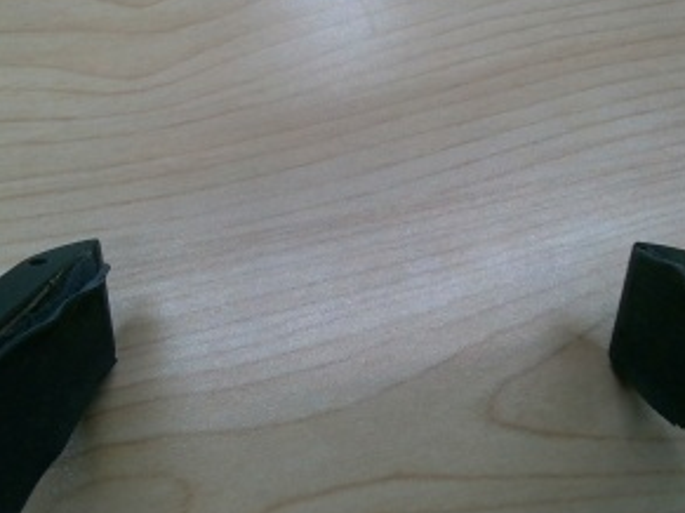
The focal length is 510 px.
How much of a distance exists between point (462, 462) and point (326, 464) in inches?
0.95

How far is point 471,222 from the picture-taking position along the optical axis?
0.361ft

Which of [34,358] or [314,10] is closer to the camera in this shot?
[34,358]

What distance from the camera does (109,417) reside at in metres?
0.090

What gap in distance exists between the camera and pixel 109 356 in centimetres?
9.0

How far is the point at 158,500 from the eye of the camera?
0.086 m

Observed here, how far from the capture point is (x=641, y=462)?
0.307 feet

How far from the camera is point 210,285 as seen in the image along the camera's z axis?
101mm

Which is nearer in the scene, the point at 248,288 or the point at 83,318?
the point at 83,318

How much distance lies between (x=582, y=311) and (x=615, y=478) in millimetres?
30

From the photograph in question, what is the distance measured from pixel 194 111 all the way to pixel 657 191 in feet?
0.345

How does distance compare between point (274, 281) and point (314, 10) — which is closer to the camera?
point (274, 281)

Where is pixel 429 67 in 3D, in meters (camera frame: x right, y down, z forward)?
(0.021, -0.046, 0.126)

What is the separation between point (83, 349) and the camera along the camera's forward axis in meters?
0.073

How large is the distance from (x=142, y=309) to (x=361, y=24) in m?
0.088

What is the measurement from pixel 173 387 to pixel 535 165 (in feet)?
0.294

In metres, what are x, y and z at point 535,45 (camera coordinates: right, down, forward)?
(0.048, -0.053, 0.130)

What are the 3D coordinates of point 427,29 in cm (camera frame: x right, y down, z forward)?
(2.1, -5.8, 13.1)

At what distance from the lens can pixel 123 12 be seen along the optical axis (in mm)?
128

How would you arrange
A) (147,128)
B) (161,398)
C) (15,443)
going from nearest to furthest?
(15,443), (161,398), (147,128)

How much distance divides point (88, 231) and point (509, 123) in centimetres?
9.7

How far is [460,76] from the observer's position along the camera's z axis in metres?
0.125

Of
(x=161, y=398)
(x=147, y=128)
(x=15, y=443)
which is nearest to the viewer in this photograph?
(x=15, y=443)
